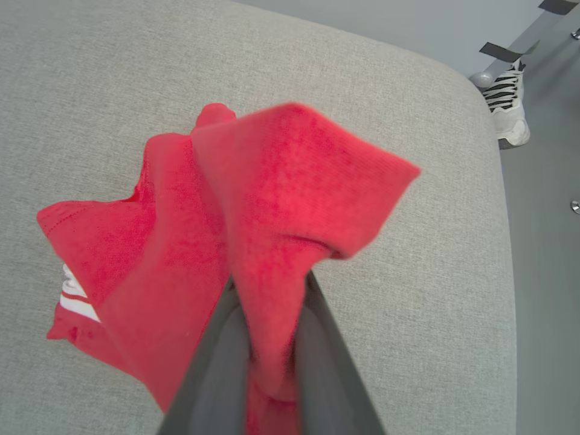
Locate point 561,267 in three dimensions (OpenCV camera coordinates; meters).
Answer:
(0.679, 0.125, 0.788)

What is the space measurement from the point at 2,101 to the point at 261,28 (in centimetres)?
26.2

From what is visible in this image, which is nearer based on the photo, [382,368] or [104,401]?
[104,401]

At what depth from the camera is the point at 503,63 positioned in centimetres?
55.3

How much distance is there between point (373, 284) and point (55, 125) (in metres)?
0.297

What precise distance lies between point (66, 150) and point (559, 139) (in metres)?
1.307

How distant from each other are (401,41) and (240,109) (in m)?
0.425

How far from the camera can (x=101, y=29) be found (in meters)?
0.267

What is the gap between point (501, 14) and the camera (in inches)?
18.68

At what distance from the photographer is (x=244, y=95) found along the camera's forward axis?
11.00 inches

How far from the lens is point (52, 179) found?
212 mm

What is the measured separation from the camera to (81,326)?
187 millimetres

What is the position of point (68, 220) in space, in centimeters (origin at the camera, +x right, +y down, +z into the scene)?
(-15.3, 0.2, 18.8)

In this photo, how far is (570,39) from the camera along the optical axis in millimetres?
1210

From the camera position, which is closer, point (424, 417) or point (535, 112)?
point (424, 417)

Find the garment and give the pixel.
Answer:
(164, 242)

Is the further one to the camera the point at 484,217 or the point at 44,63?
the point at 484,217

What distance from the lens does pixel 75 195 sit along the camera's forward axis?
21.3 centimetres
